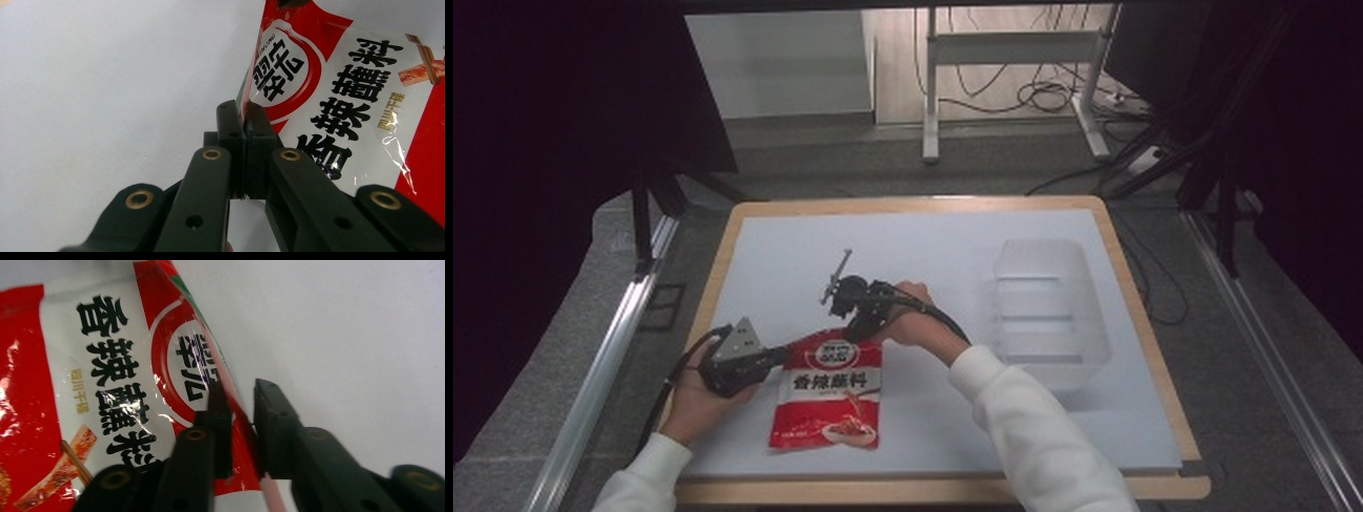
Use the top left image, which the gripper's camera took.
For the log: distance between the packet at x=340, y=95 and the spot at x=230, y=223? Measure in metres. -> 0.099 metres
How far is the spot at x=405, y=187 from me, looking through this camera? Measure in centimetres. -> 10.3 centimetres
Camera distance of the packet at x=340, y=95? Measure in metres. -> 0.138 metres
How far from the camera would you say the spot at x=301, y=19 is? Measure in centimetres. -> 17.8 centimetres
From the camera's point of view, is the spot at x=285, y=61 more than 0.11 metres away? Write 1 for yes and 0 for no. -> 1
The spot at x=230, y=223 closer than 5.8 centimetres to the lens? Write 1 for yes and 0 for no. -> 0
